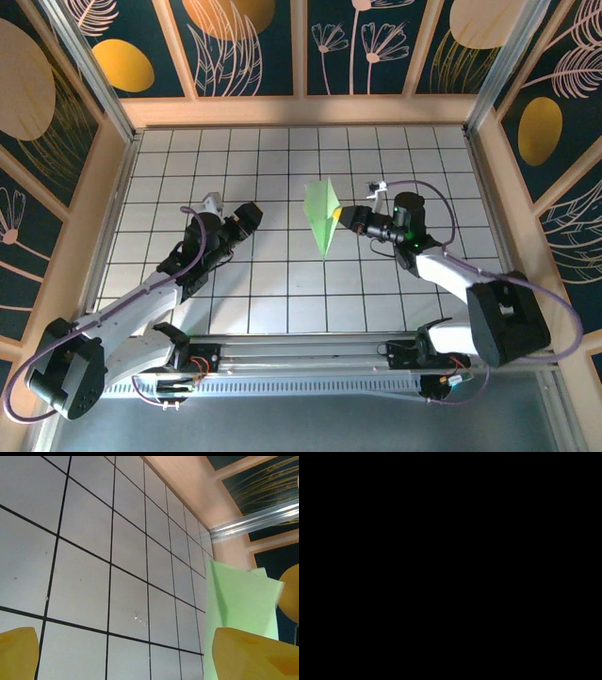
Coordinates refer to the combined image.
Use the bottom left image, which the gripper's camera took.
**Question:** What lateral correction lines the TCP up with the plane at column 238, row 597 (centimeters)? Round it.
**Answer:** 10 cm to the right

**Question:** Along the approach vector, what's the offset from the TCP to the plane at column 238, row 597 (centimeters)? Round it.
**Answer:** 11 cm

